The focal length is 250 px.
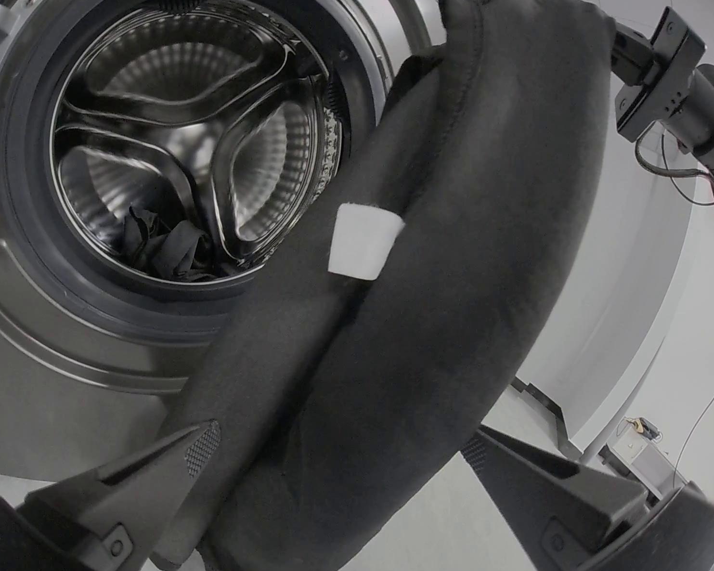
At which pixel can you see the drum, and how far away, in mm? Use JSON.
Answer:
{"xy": [188, 150], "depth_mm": 325}

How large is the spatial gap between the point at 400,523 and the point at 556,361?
7.548 ft

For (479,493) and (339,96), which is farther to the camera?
(479,493)

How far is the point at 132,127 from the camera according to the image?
25.6cm

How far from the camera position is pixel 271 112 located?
397 millimetres

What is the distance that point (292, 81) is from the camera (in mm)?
380

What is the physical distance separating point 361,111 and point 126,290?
28.4 cm

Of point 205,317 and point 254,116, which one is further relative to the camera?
point 254,116

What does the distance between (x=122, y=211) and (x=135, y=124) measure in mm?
146

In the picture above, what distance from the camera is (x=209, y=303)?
0.766ft

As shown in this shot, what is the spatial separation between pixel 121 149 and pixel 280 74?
0.986ft

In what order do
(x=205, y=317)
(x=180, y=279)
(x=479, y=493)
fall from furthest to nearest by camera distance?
(x=479, y=493), (x=180, y=279), (x=205, y=317)

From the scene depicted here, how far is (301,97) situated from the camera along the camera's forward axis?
0.415 meters

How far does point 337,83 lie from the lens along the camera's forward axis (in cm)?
20.9

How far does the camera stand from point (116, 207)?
11.68 inches

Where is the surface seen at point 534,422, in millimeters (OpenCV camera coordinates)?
(1284, 947, 1431)

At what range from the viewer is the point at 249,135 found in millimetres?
384

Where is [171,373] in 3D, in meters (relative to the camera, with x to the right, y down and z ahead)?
(-0.186, 0.089, 0.202)
